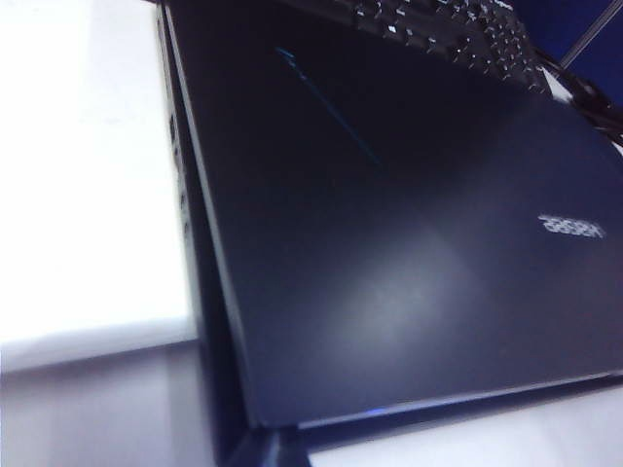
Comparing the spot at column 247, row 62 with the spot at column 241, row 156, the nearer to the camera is the spot at column 241, row 156.
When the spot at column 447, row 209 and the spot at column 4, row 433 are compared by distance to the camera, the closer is the spot at column 4, row 433.
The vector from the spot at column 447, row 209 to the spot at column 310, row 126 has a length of 0.065 m.
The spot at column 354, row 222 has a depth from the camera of 0.148 m.
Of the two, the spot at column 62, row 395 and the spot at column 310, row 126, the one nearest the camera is the spot at column 62, row 395.
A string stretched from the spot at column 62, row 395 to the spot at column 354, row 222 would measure 0.096 m.
